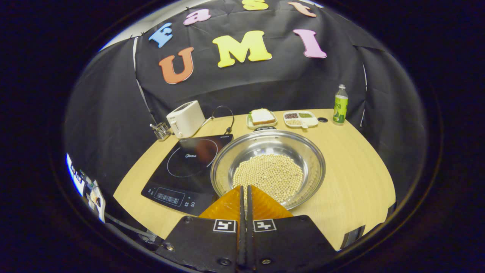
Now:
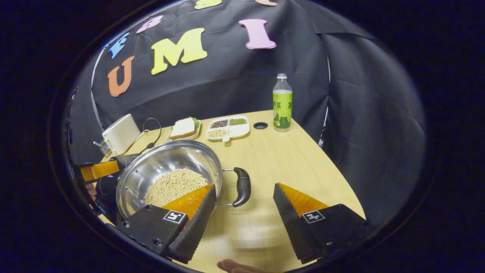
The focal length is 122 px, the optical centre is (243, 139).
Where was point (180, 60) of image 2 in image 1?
[247, 58]
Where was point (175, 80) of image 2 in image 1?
[242, 75]
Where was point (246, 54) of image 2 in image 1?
[305, 60]
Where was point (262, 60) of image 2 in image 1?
[316, 66]
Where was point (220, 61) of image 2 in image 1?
[284, 64]
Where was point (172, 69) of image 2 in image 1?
[240, 65]
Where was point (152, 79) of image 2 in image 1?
[218, 71]
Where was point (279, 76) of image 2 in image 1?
[340, 86]
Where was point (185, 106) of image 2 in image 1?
[252, 99]
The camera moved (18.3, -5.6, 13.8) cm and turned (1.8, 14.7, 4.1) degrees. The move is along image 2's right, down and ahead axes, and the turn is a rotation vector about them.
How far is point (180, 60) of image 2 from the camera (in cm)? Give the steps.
Same point in image 1: (247, 58)
Lens distortion: too large to triangulate
Depth ≈ 48.2 cm
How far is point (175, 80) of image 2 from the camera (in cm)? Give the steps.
Same point in image 1: (242, 75)
Lens distortion: too large to triangulate
Depth ≈ 54.7 cm
